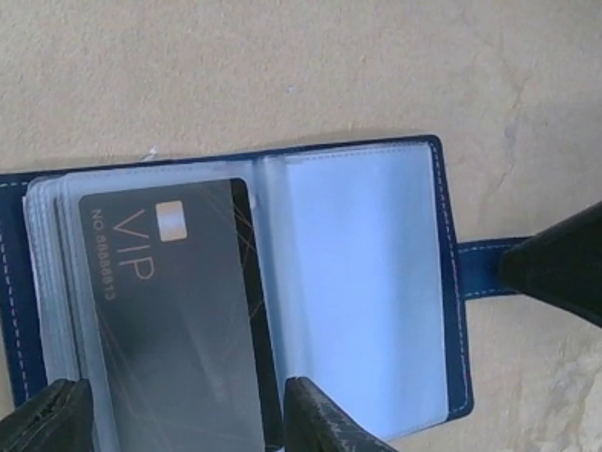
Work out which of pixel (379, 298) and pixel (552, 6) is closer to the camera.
Pixel (379, 298).
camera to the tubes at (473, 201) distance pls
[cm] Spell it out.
No tubes in this image.
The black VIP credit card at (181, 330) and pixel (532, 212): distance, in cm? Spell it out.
Sixteen centimetres.
